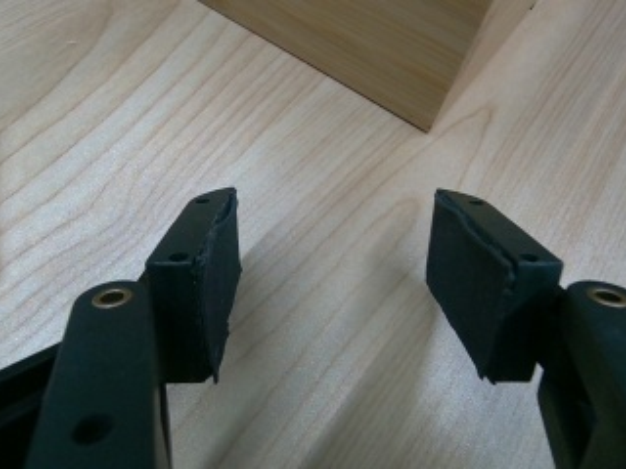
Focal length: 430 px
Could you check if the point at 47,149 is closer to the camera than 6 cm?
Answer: no
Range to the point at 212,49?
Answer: It's about 14.3 cm away.
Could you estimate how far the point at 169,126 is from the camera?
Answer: Looks like 12.7 cm.
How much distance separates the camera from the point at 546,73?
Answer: Close to 15.3 cm.
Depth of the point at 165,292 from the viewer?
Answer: Maybe 6.8 cm.
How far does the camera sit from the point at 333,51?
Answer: It's about 13.3 cm away.
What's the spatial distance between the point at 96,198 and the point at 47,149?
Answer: My estimate is 2.3 cm.
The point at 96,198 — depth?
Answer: Depth: 11.3 cm.
